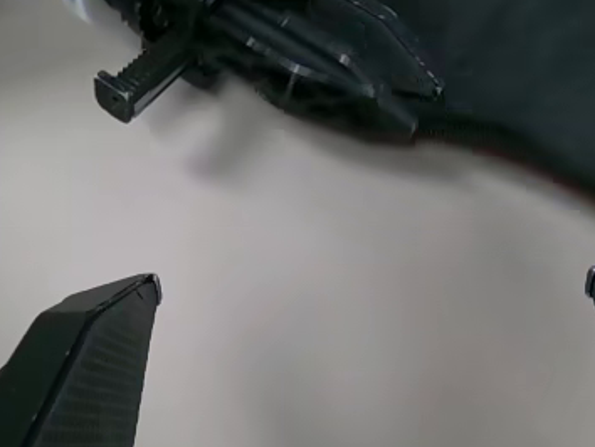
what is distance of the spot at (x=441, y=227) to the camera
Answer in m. About 0.234 m.
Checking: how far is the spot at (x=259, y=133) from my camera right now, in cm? The depth is 26.2 cm.
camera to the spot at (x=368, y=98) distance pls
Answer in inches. Depth: 8.2 in.
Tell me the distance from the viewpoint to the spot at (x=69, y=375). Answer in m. The camera is 0.069 m from the spot at (x=69, y=375).
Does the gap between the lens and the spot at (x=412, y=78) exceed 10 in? No.
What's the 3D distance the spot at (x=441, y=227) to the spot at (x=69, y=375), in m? About 0.181 m apart.
